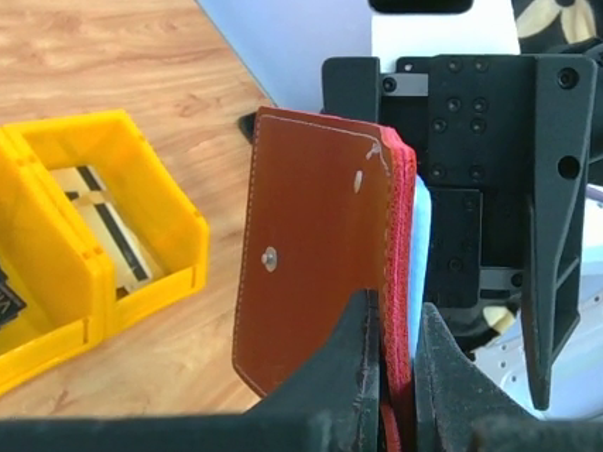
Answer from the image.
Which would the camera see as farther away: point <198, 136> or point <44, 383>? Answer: point <198, 136>
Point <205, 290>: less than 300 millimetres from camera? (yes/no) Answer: no
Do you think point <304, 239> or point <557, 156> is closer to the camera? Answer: point <304, 239>
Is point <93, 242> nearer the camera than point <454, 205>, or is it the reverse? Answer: point <454, 205>
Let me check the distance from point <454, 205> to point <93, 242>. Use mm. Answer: 347 millimetres
